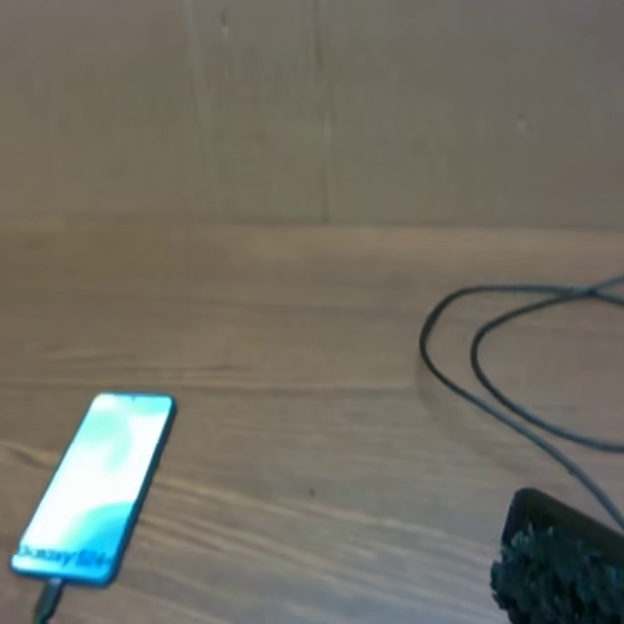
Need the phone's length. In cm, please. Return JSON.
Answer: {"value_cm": 15.5}
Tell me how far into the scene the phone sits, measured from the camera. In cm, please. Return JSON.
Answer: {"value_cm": 38.7}
